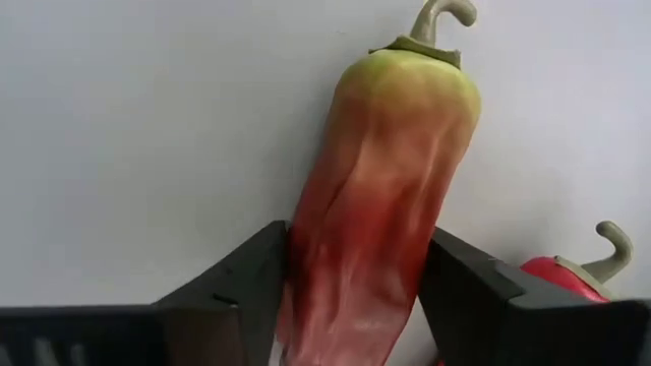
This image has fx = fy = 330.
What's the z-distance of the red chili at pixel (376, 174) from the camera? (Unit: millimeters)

81 millimeters.

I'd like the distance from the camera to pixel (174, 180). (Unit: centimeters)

9.5 centimeters.

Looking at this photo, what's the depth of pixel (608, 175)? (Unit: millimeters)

127 millimeters.

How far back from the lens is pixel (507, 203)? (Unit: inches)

4.7 inches.

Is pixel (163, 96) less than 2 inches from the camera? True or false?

False.

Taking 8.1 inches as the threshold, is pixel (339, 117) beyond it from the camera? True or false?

False.

